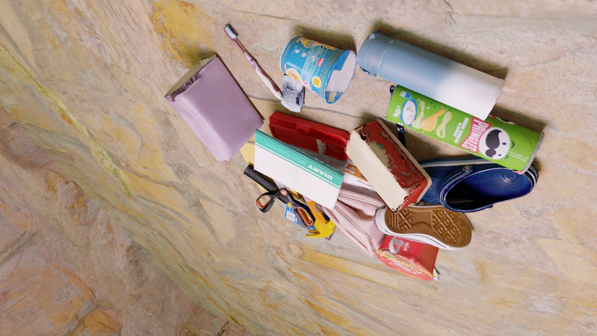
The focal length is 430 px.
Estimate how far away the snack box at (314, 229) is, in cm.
125.9
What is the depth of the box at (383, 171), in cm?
80.9
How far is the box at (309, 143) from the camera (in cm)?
94.6
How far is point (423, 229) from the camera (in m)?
0.847
